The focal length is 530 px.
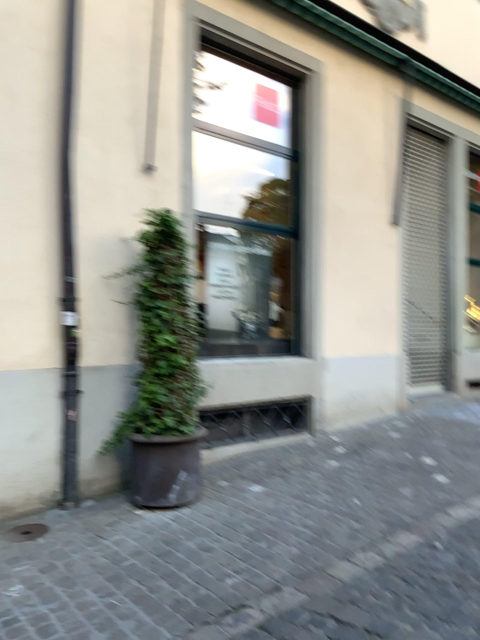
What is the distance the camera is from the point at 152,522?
3.42 metres

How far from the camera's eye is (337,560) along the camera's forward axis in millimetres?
2861

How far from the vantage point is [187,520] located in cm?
343

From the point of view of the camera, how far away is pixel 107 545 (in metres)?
3.13

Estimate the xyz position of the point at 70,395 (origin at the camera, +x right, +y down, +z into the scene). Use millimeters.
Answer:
(-1265, 614, 3979)

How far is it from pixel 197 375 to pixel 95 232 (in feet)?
5.08

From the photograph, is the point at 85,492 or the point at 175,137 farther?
the point at 175,137

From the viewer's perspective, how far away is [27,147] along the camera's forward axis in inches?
150

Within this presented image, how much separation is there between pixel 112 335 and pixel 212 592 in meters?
2.20

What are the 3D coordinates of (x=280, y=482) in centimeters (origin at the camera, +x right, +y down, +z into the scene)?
(31, 128, 400)

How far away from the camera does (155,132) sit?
4.55 m

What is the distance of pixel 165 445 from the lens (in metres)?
3.80

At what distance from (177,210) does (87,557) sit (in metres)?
2.85

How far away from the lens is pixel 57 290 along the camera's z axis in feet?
12.9

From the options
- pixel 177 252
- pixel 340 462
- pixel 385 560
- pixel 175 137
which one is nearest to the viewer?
pixel 385 560

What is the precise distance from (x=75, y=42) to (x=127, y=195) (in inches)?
47.0

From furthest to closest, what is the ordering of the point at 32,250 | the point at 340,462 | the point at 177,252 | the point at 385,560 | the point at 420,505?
the point at 340,462 → the point at 177,252 → the point at 32,250 → the point at 420,505 → the point at 385,560

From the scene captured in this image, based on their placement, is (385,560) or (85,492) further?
(85,492)

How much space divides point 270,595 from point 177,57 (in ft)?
14.0

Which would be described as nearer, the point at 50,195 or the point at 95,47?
the point at 50,195

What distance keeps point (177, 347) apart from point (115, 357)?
55cm

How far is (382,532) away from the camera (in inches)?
124

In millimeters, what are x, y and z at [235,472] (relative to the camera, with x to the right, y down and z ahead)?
(-32, 1277, 4254)
